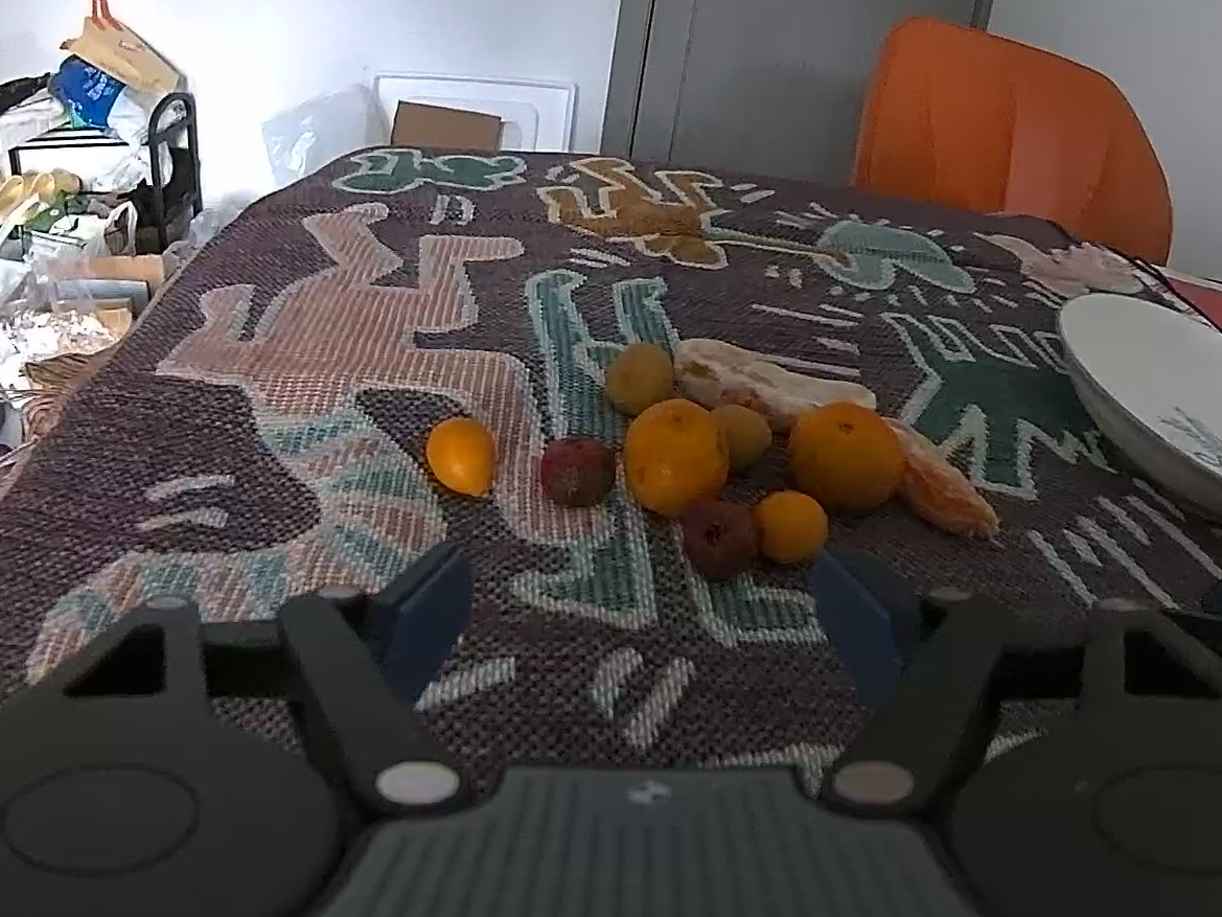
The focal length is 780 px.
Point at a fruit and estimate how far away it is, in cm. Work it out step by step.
Pixel: (711, 454)
Edge pixels: (626, 480), (725, 432)
Apparent span = √((725 - 626)² + (480 - 432)²) = 110 px
Actual span ≈ 3.7 cm
Depth = focal length · actual span / apparent span = 780 · 3.7 / 110 = 26.2 cm
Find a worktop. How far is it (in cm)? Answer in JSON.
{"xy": [240, 426], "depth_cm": 26.4}
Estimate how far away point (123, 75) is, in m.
1.354
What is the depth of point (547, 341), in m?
0.339
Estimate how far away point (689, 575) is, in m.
0.240
